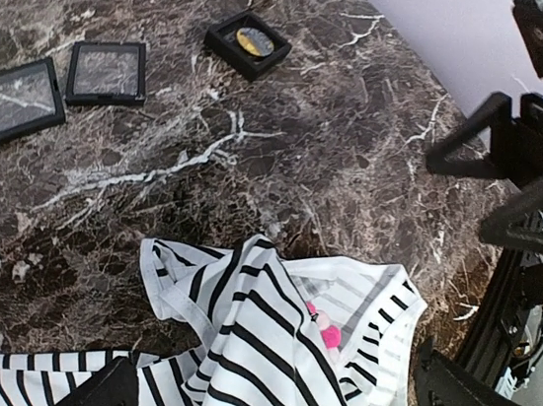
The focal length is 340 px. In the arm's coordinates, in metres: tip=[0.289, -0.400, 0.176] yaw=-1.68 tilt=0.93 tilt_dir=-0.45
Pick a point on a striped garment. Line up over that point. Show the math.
Striped garment: at (260, 379)
Going straight down, the gripper lands at: (205, 366)
Error right in the picture ≈ 0.025 m
Error up in the picture ≈ -0.007 m
Picture right, in the arm's axes = (cos(yaw), sin(yaw)) = (cos(-1.68), sin(-1.68)) = (-0.109, -0.994)
Picture up, in the arm's axes = (-sin(yaw), cos(yaw)) = (0.994, -0.109)
Move = error right · picture right + error up · picture up = 0.025 · (-0.109, -0.994) + (-0.007) · (0.994, -0.109) = (-0.010, -0.024) m
New position = tip + move = (0.289, -0.400) + (-0.010, -0.024) = (0.279, -0.424) m
Length of the move = √((-0.010)² + (-0.024)²) = 0.026 m
Lined up to begin with (within 0.02 m)? 0.026 ≥ 0.02, so no
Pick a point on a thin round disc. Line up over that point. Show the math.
Thin round disc: at (255, 42)
Going straight down, the gripper lands at: (205, 366)
Error right in the picture ≈ 0.038 m
Error up in the picture ≈ 0.297 m
Picture right, in the arm's axes = (cos(yaw), sin(yaw)) = (cos(-1.68), sin(-1.68)) = (-0.109, -0.994)
Picture up, in the arm's axes = (-sin(yaw), cos(yaw)) = (0.994, -0.109)
Move = error right · picture right + error up · picture up = 0.038 · (-0.109, -0.994) + 0.297 · (0.994, -0.109) = (0.291, -0.070) m
New position = tip + move = (0.289, -0.400) + (0.291, -0.070) = (0.580, -0.470) m
Length of the move = √(0.291² + (-0.070)²) = 0.299 m
Lined up to begin with (within 0.02 m)? 0.299 ≥ 0.02, so no
